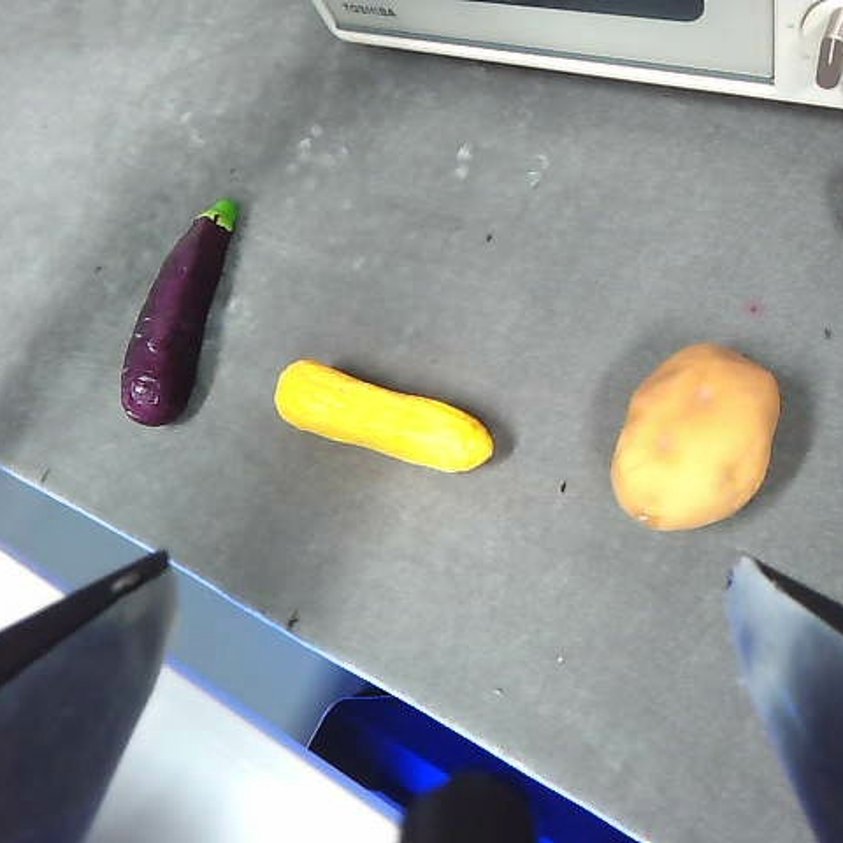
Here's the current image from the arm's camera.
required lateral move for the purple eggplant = Left.
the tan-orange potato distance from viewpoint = 32.9 centimeters.
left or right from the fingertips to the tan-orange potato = Right.
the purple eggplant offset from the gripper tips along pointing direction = 36.8 centimeters.
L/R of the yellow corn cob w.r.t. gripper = Left.
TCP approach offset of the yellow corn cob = 26.9 centimeters.
